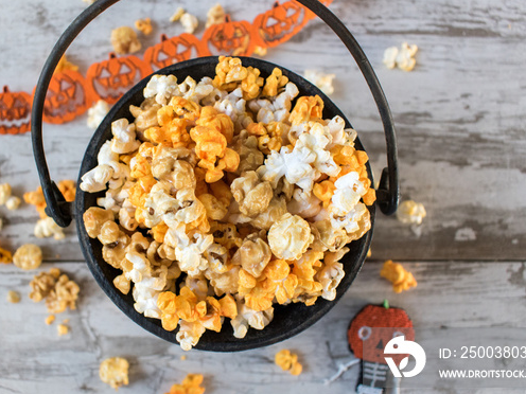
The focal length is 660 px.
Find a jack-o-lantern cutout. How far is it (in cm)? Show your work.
Location: (174, 51)
Opposite edges: (143, 58), (203, 43)
Apparent span = sqrt((203 - 143)**2 + (58 - 43)**2) = 62 px
Actual span ~ 4.8 cm
Depth = focal length * actual span / apparent span = 660 * 4.8 / 62 = 51.1 cm
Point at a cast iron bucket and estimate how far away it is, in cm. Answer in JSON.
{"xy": [197, 70], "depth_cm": 39.6}
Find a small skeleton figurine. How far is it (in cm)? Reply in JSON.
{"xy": [372, 357], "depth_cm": 48.9}
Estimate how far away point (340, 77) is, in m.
0.518
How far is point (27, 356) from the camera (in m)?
0.497
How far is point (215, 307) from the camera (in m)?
0.362
